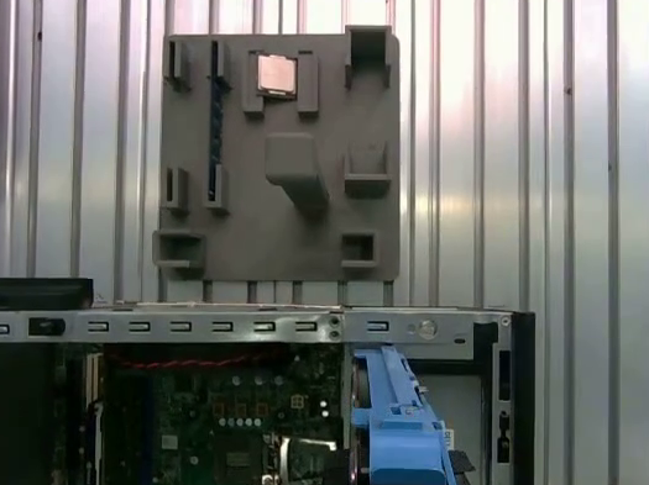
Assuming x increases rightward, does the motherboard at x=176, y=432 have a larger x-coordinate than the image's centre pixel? no
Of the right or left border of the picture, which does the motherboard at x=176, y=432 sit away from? right
